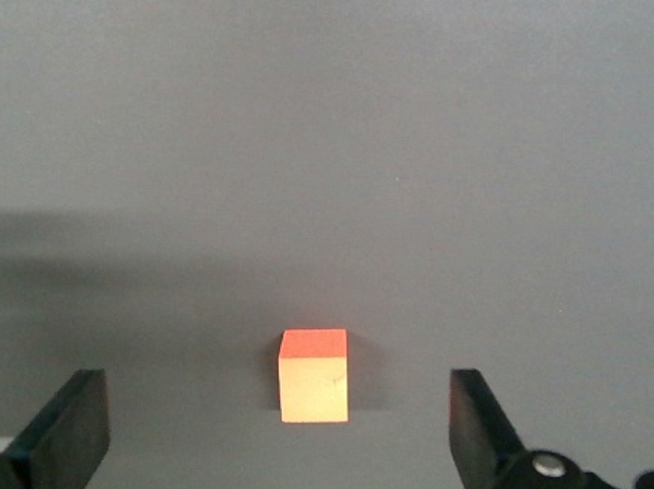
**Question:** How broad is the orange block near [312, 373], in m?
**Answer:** Around 0.063 m across.

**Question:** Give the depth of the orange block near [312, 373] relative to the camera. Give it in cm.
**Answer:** Somewhere near 52.0 cm.

